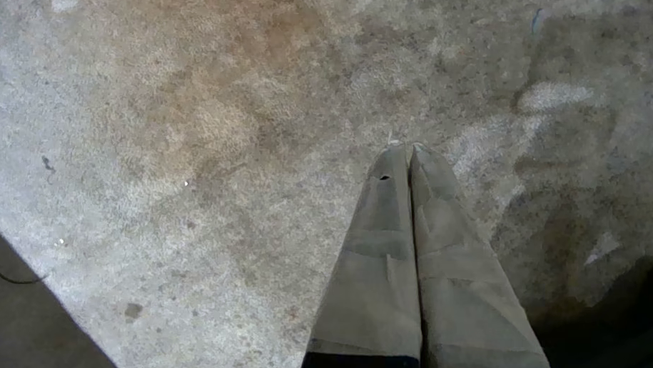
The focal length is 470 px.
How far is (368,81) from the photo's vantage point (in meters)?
0.446

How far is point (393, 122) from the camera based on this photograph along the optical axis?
17.90 inches

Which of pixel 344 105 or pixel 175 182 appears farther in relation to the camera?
pixel 175 182

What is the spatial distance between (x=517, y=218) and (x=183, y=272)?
0.362m

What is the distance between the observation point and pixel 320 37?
1.440ft

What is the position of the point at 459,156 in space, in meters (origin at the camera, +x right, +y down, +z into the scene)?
(0.134, -0.028, 0.457)

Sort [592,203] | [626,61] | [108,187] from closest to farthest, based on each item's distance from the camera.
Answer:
[626,61] < [592,203] < [108,187]

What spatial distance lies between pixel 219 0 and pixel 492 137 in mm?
291

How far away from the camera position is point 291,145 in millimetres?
470

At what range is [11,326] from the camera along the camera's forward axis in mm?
573

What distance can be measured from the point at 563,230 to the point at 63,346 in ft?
1.916

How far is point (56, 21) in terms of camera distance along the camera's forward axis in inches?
18.25

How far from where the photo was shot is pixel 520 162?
1.484 ft

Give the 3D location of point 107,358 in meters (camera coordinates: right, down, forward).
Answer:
(-0.257, 0.206, 0.570)

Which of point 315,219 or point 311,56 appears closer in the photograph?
point 311,56

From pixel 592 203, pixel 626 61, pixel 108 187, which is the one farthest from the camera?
pixel 108 187

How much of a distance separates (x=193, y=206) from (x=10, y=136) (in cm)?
20.1

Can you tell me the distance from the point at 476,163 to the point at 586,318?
0.719 feet

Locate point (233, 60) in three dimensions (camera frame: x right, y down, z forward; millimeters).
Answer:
(-88, -118, 453)

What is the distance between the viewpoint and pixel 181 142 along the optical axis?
0.481 metres

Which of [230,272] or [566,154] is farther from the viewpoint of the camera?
[230,272]

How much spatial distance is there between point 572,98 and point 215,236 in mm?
388

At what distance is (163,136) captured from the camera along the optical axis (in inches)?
18.96
